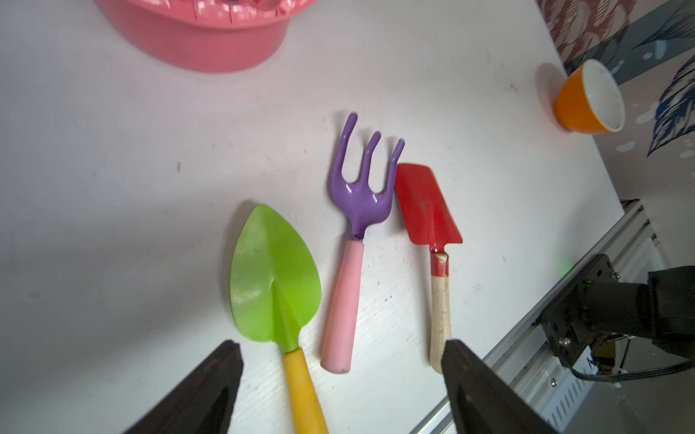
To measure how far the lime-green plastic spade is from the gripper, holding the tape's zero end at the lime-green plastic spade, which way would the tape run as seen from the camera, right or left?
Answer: Right
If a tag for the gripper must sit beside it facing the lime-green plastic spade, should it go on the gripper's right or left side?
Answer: Left
